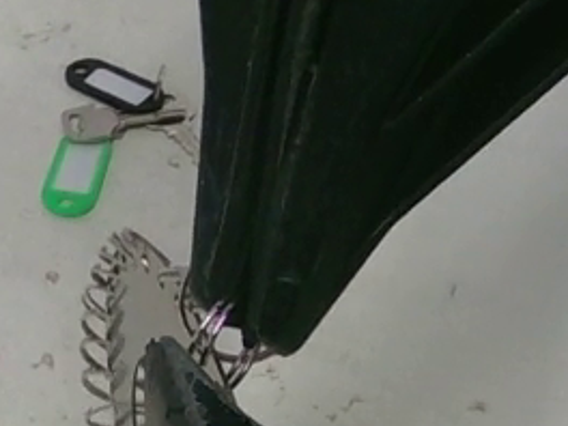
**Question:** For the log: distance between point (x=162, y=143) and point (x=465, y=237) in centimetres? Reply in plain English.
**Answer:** Point (x=162, y=143) and point (x=465, y=237) sit about 12.8 cm from each other.

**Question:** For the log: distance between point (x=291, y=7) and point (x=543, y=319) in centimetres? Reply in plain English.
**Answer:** Point (x=291, y=7) and point (x=543, y=319) sit about 26.6 cm from each other.

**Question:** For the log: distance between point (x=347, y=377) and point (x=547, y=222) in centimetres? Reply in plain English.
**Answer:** Point (x=347, y=377) and point (x=547, y=222) sit about 12.0 cm from each other.

